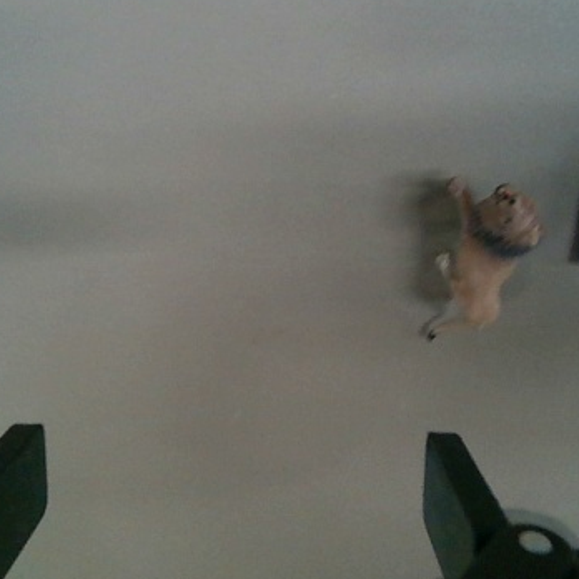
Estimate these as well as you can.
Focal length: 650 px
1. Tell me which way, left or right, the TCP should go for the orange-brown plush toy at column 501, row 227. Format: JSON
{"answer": "right"}
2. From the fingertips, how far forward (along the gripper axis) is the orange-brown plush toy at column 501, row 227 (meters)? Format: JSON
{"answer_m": 0.162}
